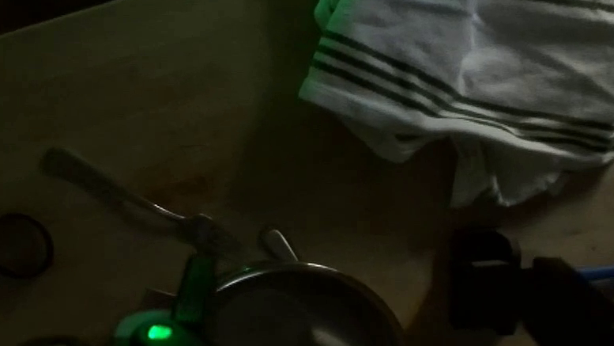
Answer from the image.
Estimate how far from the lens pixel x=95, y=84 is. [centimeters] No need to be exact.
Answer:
About 49 centimeters.
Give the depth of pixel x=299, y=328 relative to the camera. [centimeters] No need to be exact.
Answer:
About 54 centimeters.
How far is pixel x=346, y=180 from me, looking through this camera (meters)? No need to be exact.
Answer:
About 0.54 meters.
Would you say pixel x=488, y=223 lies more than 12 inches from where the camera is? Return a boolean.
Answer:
True
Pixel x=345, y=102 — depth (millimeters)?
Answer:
About 466 millimeters.
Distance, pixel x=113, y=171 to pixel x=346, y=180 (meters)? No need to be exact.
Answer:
About 0.21 meters.
